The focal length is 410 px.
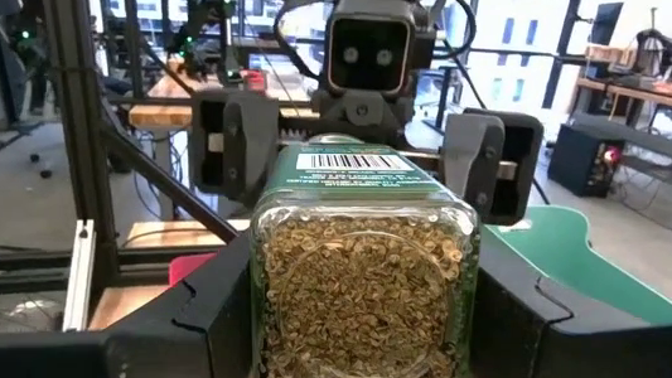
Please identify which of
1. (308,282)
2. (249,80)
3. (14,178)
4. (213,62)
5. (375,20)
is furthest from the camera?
(14,178)

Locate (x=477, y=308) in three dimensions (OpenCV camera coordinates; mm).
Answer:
(29, 24, 86)

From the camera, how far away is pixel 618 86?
307.7cm

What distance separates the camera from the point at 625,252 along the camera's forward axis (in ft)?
8.32

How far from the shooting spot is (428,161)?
21.4 centimetres

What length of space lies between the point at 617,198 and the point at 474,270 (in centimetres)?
388.8

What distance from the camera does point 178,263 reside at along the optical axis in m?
0.52

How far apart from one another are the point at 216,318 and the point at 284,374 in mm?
22

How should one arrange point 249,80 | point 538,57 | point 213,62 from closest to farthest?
point 213,62, point 249,80, point 538,57

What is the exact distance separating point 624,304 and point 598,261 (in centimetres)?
6.7

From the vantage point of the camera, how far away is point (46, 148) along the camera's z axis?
3325 millimetres

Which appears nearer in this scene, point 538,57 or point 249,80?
point 249,80

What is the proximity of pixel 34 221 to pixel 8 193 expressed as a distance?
0.50 metres

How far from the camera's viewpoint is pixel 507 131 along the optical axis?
0.693 ft

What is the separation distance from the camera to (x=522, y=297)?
0.07m

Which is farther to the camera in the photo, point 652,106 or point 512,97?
point 512,97

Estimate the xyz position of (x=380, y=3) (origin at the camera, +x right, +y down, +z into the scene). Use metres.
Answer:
(0.025, -0.107, 0.234)

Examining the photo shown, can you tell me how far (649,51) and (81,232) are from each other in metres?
4.00

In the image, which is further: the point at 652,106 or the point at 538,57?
the point at 538,57

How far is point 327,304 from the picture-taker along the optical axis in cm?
7.5

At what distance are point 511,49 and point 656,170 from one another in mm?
1669

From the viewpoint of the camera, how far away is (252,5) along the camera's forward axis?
10.883 ft

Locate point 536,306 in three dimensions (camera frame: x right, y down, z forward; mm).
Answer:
(33, 19, 69)
